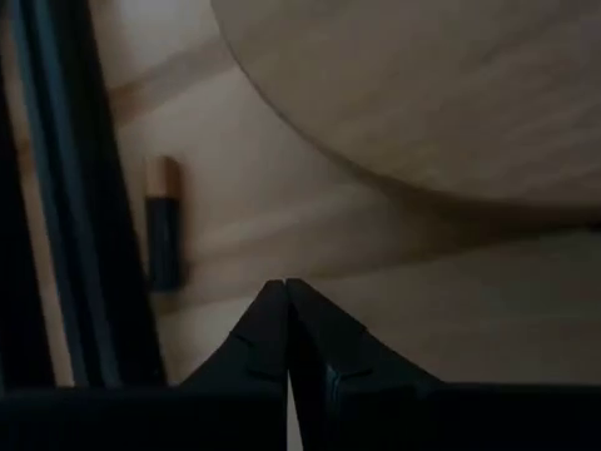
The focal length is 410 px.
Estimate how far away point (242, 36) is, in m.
0.087
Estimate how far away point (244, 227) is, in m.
0.122
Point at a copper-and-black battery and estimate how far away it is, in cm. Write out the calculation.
Location: (162, 188)
Endpoints: (162, 157), (164, 291)
Span in pixels = √((164 - 162)² + (291 - 157)²) = 134 px
True span ≈ 4.3 cm
Distance from the camera = focal length × true span / span in pixels = 410 × 4.3 / 134 = 13.2 cm
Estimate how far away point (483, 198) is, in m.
0.067
